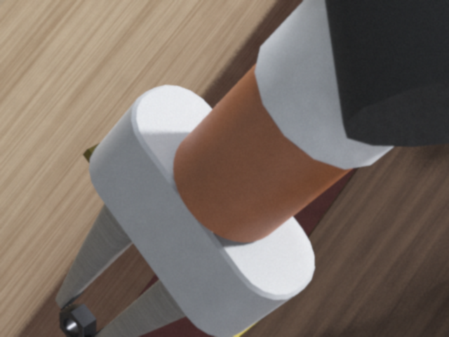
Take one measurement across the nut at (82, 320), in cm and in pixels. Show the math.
Physical size ~ 2.1 cm
Endpoints: (59, 320), (96, 320)
Apparent size = 96 - 59 = 37 px
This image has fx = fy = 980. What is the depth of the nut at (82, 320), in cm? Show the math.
Distance from the camera = focal length * physical size / apparent size = 980 * 2.1 / 37 = 55.6 cm
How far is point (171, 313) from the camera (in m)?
0.472
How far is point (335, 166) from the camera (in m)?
0.363
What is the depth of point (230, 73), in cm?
124.7
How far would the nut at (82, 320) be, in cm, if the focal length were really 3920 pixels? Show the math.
Distance from the camera = focal length * physical size / apparent size = 3920 * 2.1 / 37 = 222.5 cm
